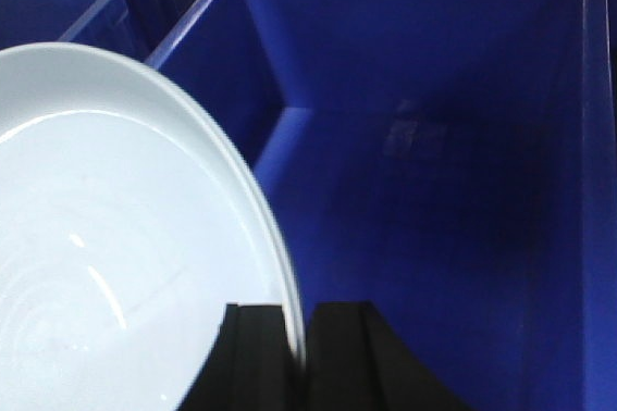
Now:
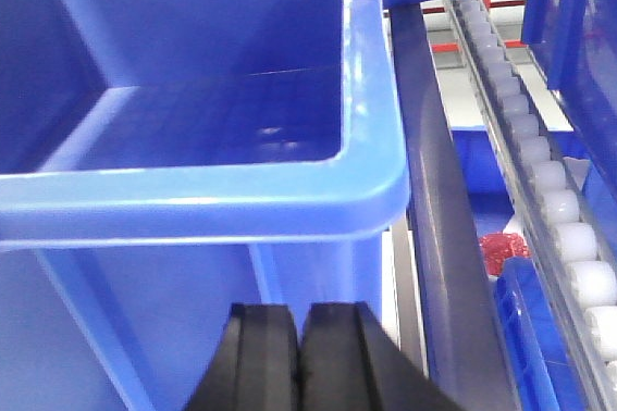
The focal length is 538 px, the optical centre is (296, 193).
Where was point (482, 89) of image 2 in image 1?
out of view
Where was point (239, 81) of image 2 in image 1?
[416, 122]
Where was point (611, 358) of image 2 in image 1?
out of view
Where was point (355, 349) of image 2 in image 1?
on the gripper
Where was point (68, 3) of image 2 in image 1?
[261, 33]
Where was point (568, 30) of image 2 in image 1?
out of view
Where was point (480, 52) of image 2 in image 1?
out of view
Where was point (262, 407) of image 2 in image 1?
on the gripper
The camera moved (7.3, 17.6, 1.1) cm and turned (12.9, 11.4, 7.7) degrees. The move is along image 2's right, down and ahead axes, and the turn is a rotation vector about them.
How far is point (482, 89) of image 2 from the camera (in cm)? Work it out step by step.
In image 1: out of view, so can't triangulate
Depth ≈ 55.9 cm
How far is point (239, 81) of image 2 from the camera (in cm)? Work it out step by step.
In image 1: (416, 122)
Lens distortion: small
With the camera's turn undone = (416, 122) rotated by (-12.9, -11.4, -7.7) degrees = (304, 236)
Shift in y = 236 - 81 = 155 px
Pixels from centre = 236 - 193 = 43 px
Depth = (focal length × move down - pixels from centre × move ahead) / shift = (538 × 17.6 - 43 × 1.1) / 155 = (9468.8 - 47.3) / 155 = 9421.5 / 155 = 60.8 cm
